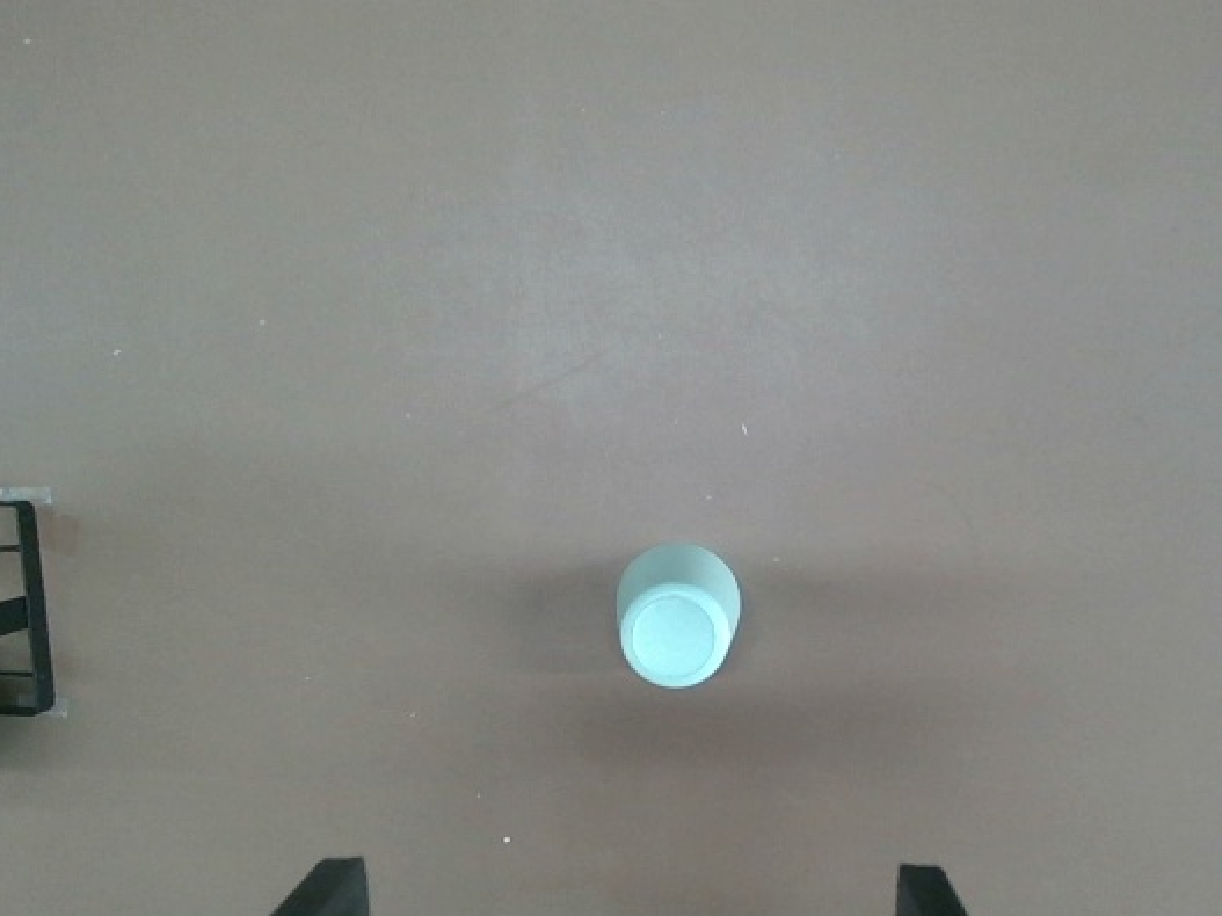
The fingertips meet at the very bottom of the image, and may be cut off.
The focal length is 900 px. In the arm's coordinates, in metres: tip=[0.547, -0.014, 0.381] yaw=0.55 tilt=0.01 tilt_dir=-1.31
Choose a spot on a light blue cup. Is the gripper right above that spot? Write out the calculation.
Light blue cup: at (678, 590)
Where the gripper would land: (677, 602)
Error right in the image ≈ 0.001 m
Error up in the image ≈ 0.005 m
Image right, in the arm's axes = (cos(yaw), sin(yaw)) = (cos(0.55), sin(0.55)) = (0.853, 0.523)
Image up, in the arm's axes = (-sin(yaw), cos(yaw)) = (-0.523, 0.853)
Move = error right × image right + error up × image up = 0.001 × (0.853, 0.523) + 0.005 × (-0.523, 0.853) = (-0.002, 0.005) m
Target = tip + move = (0.547, -0.014) + (-0.002, 0.005) = (0.545, -0.009) m
Length of the move = √((-0.002)² + 0.005²) = 0.005 m
Lined up (within 0.02 m)? 0.005 < 0.02, so yes
